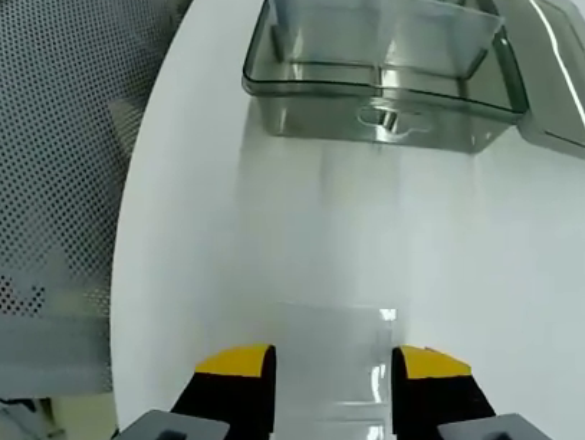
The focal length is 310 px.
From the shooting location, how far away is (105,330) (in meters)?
0.142

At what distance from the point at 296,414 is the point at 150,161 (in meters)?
0.149

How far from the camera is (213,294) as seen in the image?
0.446 feet

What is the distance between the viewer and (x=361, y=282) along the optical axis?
0.426 feet

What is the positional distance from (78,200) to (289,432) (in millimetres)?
161

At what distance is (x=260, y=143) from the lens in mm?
149

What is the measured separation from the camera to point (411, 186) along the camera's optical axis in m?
0.136

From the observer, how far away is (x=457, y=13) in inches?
3.94

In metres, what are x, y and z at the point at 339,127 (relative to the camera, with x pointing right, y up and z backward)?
(0.021, 0.041, -0.130)

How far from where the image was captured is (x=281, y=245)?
13.7 cm

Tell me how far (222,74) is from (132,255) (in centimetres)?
11.3

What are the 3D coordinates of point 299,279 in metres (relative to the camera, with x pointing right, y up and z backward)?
(0.003, -0.026, -0.133)

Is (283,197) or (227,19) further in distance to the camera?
(227,19)

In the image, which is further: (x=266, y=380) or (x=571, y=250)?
(x=571, y=250)

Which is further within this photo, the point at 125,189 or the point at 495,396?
the point at 125,189

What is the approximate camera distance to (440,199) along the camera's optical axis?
133 millimetres

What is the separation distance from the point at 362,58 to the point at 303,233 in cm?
10.3

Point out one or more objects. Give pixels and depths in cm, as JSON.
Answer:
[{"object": "glossy white workbench", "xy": [477, 265], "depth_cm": 12.4}]
